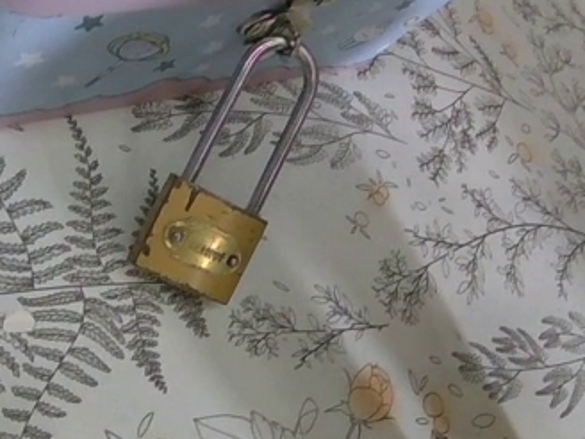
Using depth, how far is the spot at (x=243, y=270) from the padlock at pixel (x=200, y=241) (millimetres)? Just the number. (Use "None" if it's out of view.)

16

